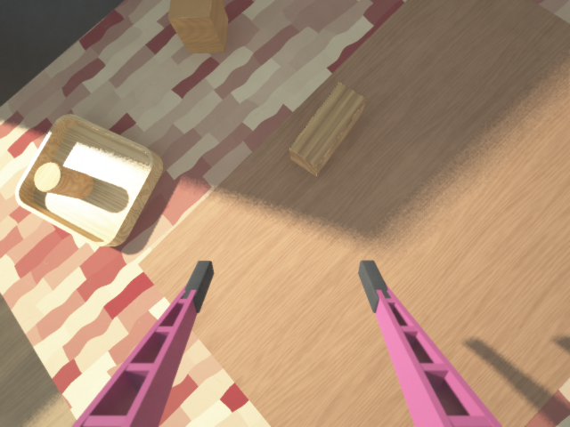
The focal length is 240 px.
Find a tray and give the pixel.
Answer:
(107, 174)

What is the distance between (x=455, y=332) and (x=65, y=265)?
39.6 centimetres

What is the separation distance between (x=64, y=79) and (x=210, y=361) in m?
0.373

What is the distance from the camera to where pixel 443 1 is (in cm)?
25.8

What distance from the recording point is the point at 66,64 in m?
0.294

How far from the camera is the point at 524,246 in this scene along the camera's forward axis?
8.51 inches

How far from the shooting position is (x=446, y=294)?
217 mm

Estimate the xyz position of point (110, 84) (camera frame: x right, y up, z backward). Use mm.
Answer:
(-209, 156, -284)

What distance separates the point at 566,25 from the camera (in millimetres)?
241

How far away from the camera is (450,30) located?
9.94 inches

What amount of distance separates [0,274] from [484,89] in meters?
0.553

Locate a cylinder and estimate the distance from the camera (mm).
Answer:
[63,181], 231 mm

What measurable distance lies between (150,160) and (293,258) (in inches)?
7.02

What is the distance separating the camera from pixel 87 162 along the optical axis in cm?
26.8

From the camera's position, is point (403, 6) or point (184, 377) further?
point (403, 6)

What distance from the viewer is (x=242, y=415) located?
0.718 feet

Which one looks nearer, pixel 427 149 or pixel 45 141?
pixel 427 149

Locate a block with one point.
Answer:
(327, 128)

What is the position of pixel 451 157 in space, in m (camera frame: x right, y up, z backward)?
(0.164, 0.056, -0.234)
